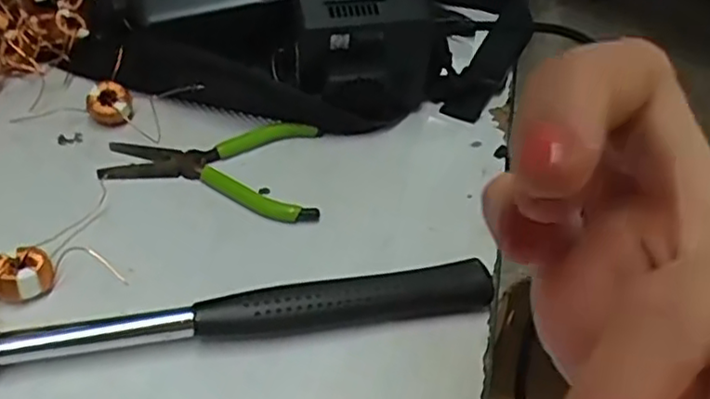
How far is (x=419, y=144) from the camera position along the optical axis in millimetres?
414

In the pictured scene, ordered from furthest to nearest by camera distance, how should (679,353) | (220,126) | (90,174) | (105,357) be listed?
(220,126) > (90,174) > (105,357) > (679,353)

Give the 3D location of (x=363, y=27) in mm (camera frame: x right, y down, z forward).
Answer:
(5, -93, 367)

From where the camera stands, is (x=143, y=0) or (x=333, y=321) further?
(x=143, y=0)

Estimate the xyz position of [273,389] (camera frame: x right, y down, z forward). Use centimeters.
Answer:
(-3.3, 7.7, 27.5)

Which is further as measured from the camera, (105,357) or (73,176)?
(73,176)

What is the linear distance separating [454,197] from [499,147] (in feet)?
0.191

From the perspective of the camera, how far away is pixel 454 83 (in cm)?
44.0

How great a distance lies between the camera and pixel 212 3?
418 millimetres

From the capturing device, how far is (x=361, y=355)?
0.941 feet

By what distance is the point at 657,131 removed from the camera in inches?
5.31

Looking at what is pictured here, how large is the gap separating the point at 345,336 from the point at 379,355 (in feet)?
0.055

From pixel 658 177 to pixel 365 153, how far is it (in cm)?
26.1

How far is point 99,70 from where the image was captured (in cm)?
43.2

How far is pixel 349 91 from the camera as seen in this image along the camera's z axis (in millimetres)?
390

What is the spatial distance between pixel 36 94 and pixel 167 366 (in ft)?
0.737

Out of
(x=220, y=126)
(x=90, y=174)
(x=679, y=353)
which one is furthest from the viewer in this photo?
(x=220, y=126)

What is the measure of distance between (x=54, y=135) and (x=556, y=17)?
6.069 ft

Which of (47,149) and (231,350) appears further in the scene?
(47,149)

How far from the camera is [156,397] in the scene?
0.269 m

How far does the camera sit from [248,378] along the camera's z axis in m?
0.276

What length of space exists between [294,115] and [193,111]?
64 millimetres

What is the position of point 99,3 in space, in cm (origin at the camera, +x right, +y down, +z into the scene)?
(-17.3, -13.4, 46.3)
